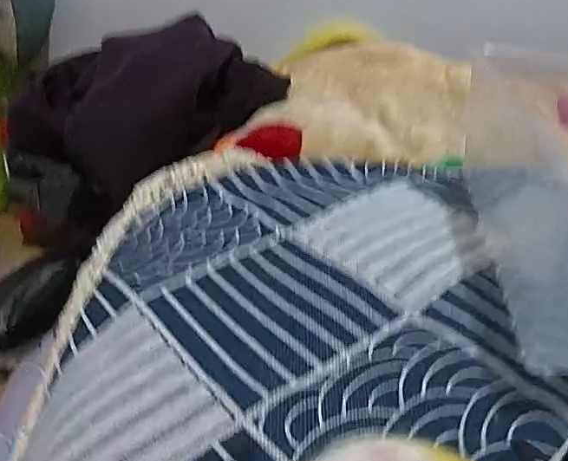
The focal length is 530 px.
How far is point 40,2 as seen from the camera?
1361mm

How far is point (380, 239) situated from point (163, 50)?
0.519m

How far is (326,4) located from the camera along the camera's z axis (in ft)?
4.695

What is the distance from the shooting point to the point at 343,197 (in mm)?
264

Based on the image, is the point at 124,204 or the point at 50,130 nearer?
the point at 124,204

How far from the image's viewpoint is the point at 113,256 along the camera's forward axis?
25.5cm

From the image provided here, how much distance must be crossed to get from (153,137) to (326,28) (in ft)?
3.381

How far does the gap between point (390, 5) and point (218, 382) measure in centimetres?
145.8

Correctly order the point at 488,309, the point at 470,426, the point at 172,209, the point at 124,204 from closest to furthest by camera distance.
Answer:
the point at 470,426, the point at 488,309, the point at 172,209, the point at 124,204

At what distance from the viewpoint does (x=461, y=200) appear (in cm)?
25.7

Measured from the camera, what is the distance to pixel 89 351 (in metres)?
0.188

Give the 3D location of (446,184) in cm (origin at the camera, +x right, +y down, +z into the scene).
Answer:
(8.5, -2.6, 27.3)

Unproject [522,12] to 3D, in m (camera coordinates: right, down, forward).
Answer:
(0.652, -0.665, 1.358)

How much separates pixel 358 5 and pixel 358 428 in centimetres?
146.8

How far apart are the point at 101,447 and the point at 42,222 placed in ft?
2.055

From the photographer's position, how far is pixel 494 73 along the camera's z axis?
0.195m

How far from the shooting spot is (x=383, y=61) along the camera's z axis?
2.472 feet

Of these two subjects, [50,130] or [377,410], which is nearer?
[377,410]

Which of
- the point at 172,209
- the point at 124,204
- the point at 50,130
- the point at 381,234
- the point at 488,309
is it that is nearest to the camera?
the point at 488,309

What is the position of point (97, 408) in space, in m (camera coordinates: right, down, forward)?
(-0.063, 0.055, 0.161)

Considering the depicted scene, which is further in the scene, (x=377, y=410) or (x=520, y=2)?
(x=520, y=2)

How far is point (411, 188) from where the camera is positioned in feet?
0.887

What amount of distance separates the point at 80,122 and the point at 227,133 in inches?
7.16
